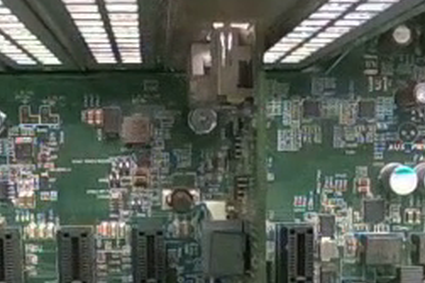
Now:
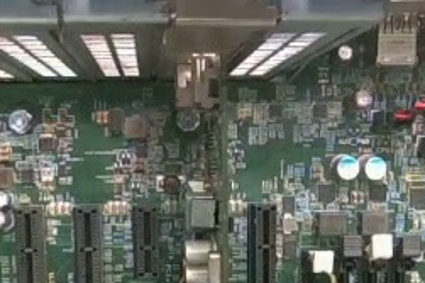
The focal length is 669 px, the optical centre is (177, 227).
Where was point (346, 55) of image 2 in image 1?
[403, 37]
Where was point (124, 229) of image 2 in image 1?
[122, 256]
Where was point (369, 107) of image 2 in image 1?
out of view
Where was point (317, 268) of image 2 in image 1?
out of view
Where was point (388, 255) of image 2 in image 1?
out of view
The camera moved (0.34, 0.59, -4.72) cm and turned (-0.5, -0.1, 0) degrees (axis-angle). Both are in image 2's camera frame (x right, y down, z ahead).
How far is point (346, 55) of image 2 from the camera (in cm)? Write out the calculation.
In image 1: (403, 37)
Lens distortion: small
Without the rotation = (403, 37) rotated by (0.5, 0.1, 0) degrees = (405, 31)
Shift in x = 405 − 346 = 59 px
Pixels from centre = 405 − 177 = 228 px
Depth = (focal length × move right − pixels from centre × move ahead) ÷ shift = (669 × 0.34 − 228 × (-4.72)) ÷ 59 = (227.46 − (-1076.16)) ÷ 59 = 1303.62 ÷ 59 = 22.1 cm
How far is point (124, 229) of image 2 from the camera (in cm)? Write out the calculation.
In image 1: (122, 256)
Lens distortion: small
Without the rotation = (122, 256) rotated by (0.5, 0.1, 0) degrees = (123, 250)
Shift in y = 250 − 229 = 21 px
Pixels from centre = 250 − 227 = 23 px
Depth = (focal length × move down − pixels from centre × move ahead) ÷ shift = (669 × 0.59 − 23 × (-4.72)) ÷ 21 = (394.71 − (-108.56)) ÷ 21 = 503.27 ÷ 21 = 24.0 cm
